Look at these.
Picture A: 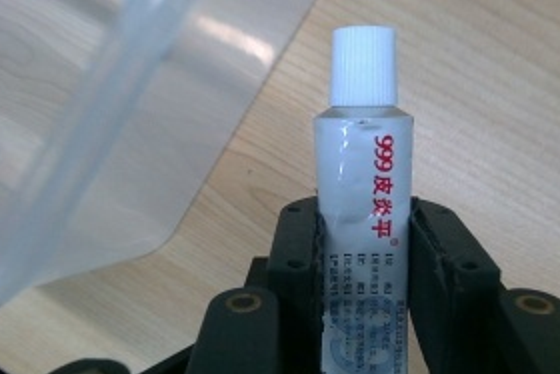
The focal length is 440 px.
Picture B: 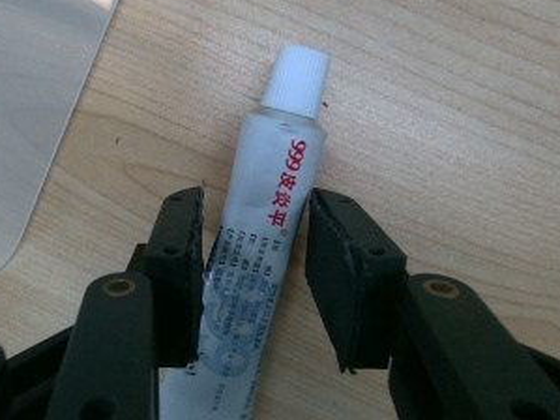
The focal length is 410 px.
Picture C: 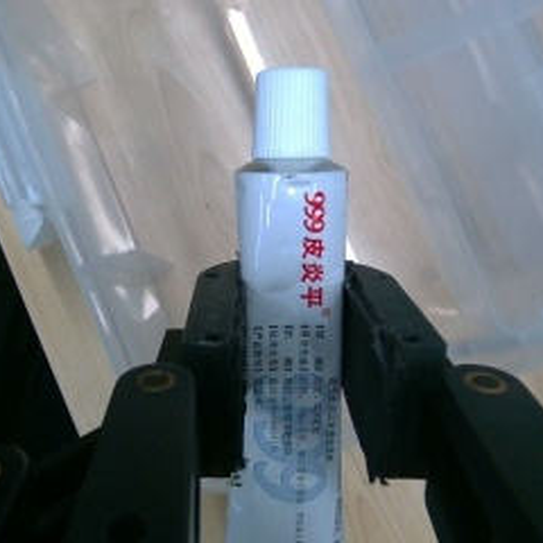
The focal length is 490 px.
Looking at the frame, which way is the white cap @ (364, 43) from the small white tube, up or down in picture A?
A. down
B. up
B

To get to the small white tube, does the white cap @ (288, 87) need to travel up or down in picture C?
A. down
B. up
A

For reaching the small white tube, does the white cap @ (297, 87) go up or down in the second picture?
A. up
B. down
B

